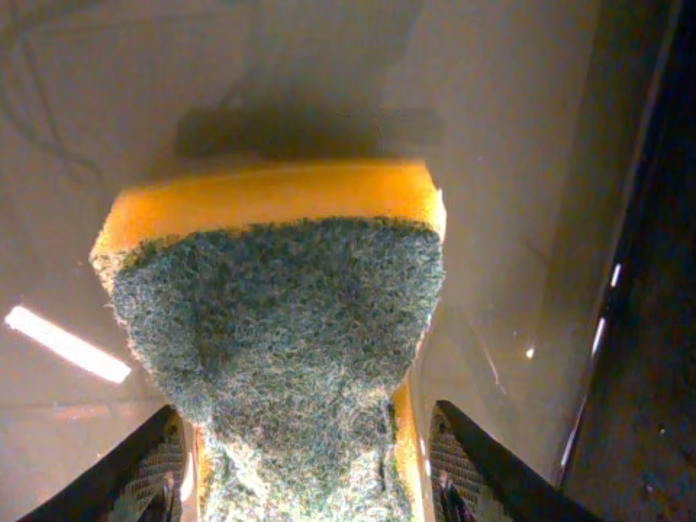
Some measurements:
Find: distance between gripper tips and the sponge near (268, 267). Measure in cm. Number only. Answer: 4.2
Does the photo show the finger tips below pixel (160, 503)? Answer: no
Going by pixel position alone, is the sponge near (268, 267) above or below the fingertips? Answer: above
